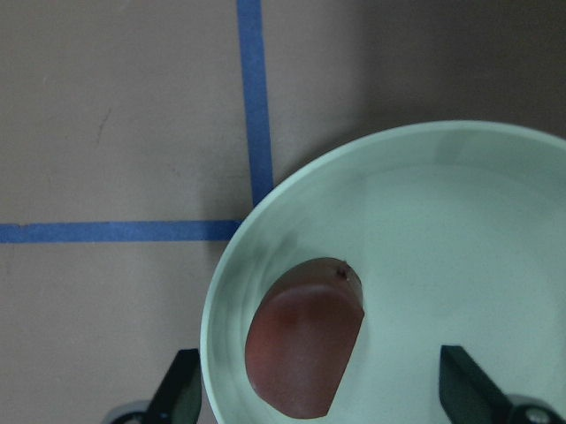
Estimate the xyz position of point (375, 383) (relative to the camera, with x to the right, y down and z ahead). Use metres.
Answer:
(0.043, 0.082, 0.197)

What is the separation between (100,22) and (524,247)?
0.201m

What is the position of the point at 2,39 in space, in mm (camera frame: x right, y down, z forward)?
(-121, -75, 175)

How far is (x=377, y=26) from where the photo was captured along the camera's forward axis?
16.1 centimetres

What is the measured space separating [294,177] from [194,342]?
107 millimetres

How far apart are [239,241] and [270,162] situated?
4.1cm

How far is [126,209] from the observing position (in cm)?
19.0

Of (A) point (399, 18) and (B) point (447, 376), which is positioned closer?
(B) point (447, 376)

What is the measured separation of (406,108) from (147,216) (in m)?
0.124

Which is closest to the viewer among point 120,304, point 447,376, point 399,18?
point 447,376

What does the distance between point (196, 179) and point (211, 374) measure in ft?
0.275

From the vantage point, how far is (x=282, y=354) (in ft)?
0.502

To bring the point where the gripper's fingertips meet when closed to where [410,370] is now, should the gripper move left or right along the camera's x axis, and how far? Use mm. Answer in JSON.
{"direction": "right", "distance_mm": 47}

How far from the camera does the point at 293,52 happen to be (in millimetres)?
166

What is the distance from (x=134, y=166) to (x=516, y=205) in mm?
164

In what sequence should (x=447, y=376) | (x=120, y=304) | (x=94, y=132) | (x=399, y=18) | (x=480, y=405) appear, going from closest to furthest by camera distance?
(x=480, y=405), (x=447, y=376), (x=399, y=18), (x=94, y=132), (x=120, y=304)

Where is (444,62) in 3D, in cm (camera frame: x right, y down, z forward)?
(6.3, -6.0, 16.3)

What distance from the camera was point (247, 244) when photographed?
0.529ft

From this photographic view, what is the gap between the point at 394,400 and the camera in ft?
0.653

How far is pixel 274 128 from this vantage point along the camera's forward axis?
174mm

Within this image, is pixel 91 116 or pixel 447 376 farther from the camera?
pixel 91 116

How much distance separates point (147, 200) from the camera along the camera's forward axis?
18.8cm

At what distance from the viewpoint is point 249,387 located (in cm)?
19.0

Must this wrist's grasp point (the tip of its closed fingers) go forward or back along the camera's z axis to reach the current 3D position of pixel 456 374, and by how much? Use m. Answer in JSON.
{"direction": "back", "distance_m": 0.029}

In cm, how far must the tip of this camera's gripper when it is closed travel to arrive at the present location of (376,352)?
4.5

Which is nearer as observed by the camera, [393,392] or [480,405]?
[480,405]

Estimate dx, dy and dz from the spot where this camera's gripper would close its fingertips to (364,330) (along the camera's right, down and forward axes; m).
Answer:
(0.024, -0.003, 0.030)
